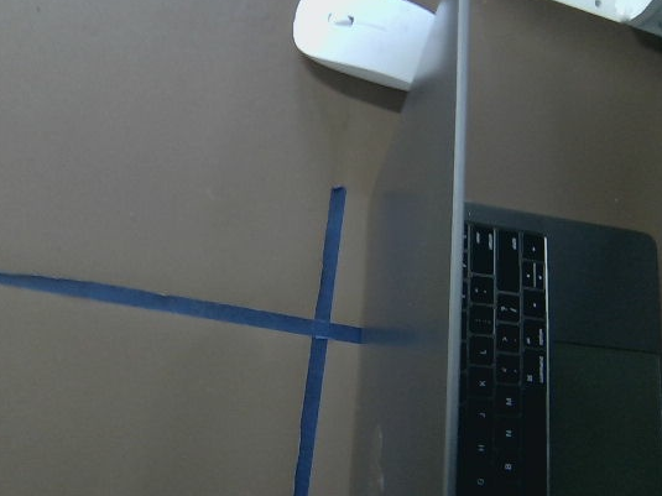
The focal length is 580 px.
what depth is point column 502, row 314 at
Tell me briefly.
About 35.5 cm from the camera.
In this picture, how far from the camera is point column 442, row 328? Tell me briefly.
Looks like 17.3 cm.
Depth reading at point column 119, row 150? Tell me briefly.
32.2 cm, roughly.
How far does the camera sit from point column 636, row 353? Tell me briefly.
About 38.1 cm from the camera.
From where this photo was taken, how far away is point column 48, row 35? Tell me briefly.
I'd estimate 32.3 cm.
